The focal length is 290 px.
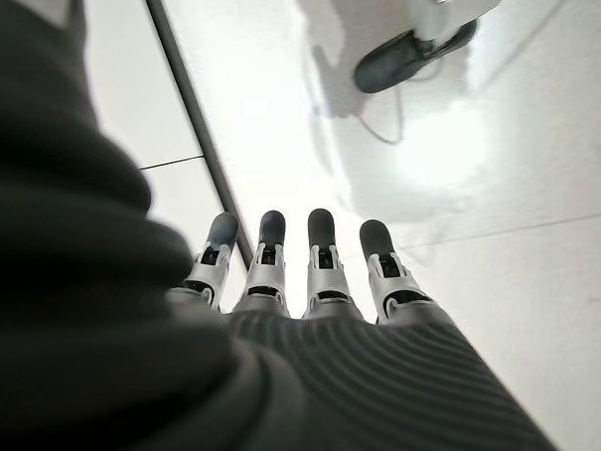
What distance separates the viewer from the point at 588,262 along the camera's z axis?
49.0 cm

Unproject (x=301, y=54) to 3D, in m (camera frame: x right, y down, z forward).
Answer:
(0.001, -0.298, 0.517)

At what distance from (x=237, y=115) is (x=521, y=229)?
521mm

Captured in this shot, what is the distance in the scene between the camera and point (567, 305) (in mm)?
508

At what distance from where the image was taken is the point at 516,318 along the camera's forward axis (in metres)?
0.529

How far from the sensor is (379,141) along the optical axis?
51.5 centimetres

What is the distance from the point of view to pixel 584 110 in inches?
17.44

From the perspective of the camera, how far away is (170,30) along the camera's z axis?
547 millimetres

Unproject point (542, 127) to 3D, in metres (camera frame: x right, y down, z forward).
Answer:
(0.352, -0.143, 0.459)

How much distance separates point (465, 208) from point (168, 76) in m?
0.564

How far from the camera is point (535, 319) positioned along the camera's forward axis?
1.718 ft

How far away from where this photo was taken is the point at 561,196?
1.559ft

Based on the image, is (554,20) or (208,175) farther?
(208,175)

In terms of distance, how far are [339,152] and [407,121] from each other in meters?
0.117

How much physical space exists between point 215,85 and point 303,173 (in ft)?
0.791

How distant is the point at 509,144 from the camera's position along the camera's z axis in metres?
0.473

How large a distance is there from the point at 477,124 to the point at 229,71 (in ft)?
1.414

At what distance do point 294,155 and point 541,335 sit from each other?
524mm

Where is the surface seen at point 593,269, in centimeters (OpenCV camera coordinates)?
(45.7, 6.9, 49.1)
